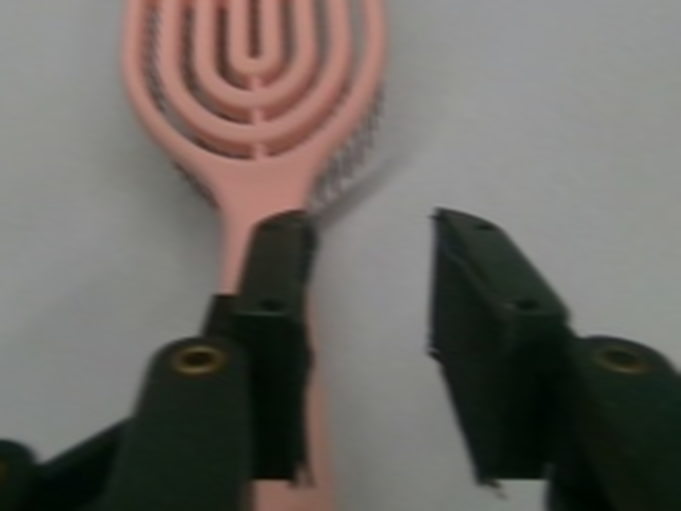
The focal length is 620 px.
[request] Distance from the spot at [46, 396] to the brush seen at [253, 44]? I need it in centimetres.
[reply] 10.9 cm
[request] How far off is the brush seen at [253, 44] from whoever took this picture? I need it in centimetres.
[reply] 16.9 cm
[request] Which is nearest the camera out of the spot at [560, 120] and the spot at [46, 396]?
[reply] the spot at [46, 396]
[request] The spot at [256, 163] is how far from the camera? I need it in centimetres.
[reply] 15.6 cm
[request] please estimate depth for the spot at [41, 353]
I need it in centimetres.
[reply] 15.8 cm
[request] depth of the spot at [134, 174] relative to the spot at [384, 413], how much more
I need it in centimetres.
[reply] 2.7 cm
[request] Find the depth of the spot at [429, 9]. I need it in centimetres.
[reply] 21.8 cm
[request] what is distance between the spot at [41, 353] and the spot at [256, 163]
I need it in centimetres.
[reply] 7.5 cm
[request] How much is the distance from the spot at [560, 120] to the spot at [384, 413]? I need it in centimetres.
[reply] 11.0 cm
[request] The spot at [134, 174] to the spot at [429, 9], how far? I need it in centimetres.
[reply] 11.9 cm
